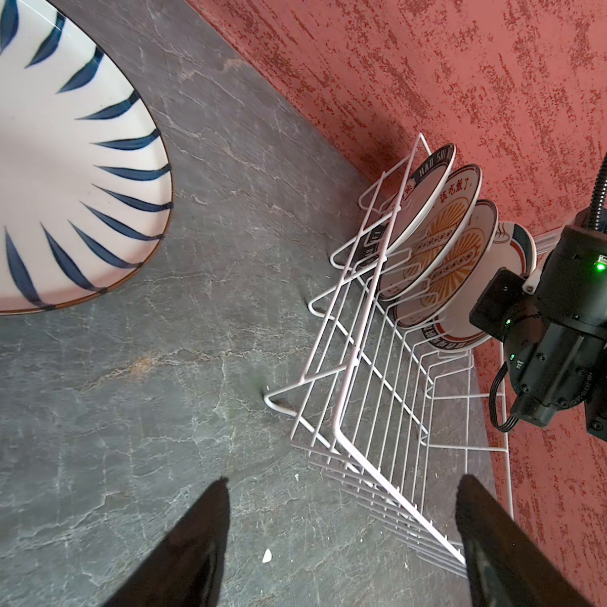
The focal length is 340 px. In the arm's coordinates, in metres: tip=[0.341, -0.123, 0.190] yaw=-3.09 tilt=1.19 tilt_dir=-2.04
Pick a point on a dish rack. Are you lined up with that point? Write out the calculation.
Dish rack: pixel (383, 401)
Going straight down, the gripper lands at: (93, 495)
Gap right in the picture ≈ 0.297 m
Gap up in the picture ≈ 0.095 m
Picture right, in the arm's axes = (cos(yaw), sin(yaw)) = (cos(-3.09), sin(-3.09)) = (-0.999, -0.052)
Picture up, in the arm's axes = (-sin(yaw), cos(yaw)) = (0.052, -0.999)
Move = gap right × picture right + gap up × picture up = 0.297 × (-0.999, -0.052) + 0.095 × (0.052, -0.999) = (-0.292, -0.110) m
New position = tip + move = (0.341, -0.123) + (-0.292, -0.110) = (0.049, -0.233) m
Distance to move = √((-0.292)² + (-0.110)²) = 0.312 m
Lined up (within 0.02 m)? 0.312 ≥ 0.02, so no
